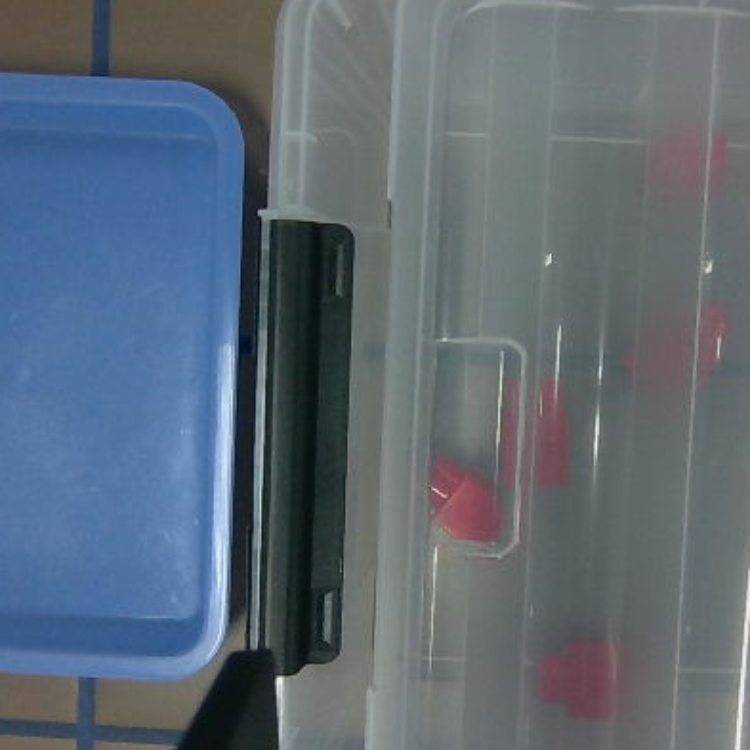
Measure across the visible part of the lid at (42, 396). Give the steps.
True span ≈ 33.4 cm
Opposite edges: (35, 671), (51, 76)
Apparent span = √((51 - 35)² + (671 - 76)²) = 595 px
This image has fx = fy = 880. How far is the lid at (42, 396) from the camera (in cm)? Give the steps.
Depth = focal length × true span / apparent span = 880 × 33.4 / 595 = 49.4 cm
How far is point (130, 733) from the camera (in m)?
0.53
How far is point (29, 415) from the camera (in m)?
0.52
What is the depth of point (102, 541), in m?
0.52
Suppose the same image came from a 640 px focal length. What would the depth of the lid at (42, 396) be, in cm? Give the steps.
Depth = focal length × true span / apparent span = 640 × 33.4 / 595 = 35.9 cm
